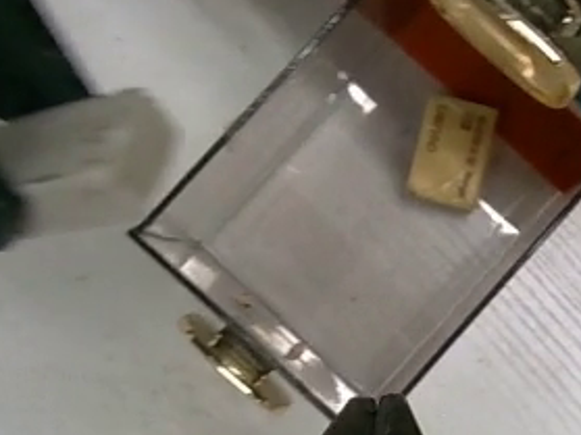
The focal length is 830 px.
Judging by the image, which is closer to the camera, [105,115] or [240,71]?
[105,115]

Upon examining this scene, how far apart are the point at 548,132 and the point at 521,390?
0.278 ft

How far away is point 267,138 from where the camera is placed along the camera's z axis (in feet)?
0.868

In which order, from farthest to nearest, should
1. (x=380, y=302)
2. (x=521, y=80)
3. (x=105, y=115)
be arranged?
(x=380, y=302)
(x=521, y=80)
(x=105, y=115)

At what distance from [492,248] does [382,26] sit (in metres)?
0.080

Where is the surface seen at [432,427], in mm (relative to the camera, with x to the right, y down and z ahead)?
(46, 69, 263)

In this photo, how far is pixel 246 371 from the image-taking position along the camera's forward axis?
0.227 meters

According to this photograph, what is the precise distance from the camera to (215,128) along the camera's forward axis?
0.283m

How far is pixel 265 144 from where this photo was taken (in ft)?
0.877

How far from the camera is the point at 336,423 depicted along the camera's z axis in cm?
12.7

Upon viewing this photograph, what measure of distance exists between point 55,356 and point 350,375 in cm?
9.8

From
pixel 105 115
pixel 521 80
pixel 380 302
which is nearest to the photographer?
pixel 105 115

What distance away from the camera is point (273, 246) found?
0.276m

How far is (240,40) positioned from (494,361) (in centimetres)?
13.6

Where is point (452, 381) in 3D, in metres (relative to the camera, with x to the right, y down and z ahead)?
(0.053, 0.054, 0.264)

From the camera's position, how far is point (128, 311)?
11.01 inches

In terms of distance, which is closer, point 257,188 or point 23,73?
point 23,73

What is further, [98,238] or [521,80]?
[98,238]

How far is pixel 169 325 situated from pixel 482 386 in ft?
0.345

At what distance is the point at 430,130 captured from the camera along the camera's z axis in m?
0.255

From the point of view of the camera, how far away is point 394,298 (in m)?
0.270

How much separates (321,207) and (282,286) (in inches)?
1.15

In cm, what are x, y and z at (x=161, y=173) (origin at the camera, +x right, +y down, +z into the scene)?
(-2.2, -0.7, 15.0)
